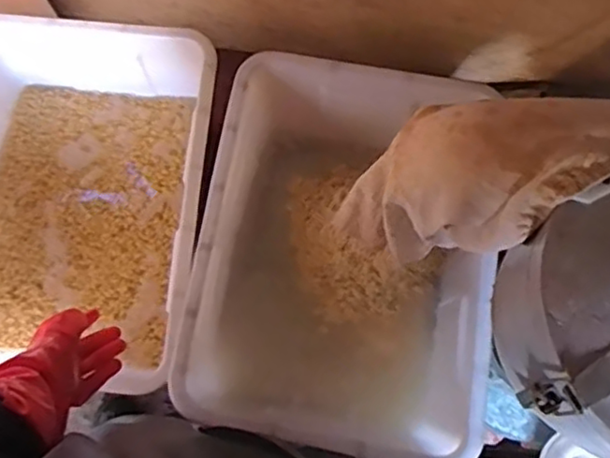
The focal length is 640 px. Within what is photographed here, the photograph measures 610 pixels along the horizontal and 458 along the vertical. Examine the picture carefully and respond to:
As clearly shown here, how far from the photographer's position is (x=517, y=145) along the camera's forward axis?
620 millimetres

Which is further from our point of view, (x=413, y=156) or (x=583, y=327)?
(x=413, y=156)

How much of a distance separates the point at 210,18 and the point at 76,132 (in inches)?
12.98

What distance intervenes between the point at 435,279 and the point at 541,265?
1.710ft

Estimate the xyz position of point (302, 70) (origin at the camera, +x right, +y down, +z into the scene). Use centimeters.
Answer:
(-0.4, -25.9, 103.4)

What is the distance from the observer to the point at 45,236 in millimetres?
1120

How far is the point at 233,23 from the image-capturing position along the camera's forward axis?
1188mm

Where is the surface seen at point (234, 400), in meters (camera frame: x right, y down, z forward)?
(-0.117, 0.283, 1.076)

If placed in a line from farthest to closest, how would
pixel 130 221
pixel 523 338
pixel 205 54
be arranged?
1. pixel 130 221
2. pixel 205 54
3. pixel 523 338

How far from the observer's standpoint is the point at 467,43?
113.7 cm

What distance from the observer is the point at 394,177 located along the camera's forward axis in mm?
747

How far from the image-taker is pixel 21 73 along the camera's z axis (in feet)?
3.72

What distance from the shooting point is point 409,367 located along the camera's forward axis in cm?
105.9

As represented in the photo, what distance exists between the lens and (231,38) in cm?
123.9

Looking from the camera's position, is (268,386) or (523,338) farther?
(268,386)

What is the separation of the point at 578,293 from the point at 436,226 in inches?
6.43

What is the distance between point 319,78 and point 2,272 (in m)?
0.64

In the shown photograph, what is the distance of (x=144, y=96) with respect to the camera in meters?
1.20

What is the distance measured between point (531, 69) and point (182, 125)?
0.66 metres

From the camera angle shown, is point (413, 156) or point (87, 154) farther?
point (87, 154)

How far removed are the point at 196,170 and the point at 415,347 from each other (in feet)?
1.52

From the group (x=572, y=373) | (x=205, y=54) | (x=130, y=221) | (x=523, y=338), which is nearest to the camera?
(x=572, y=373)

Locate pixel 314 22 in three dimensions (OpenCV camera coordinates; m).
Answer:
(0.018, -0.373, 1.134)
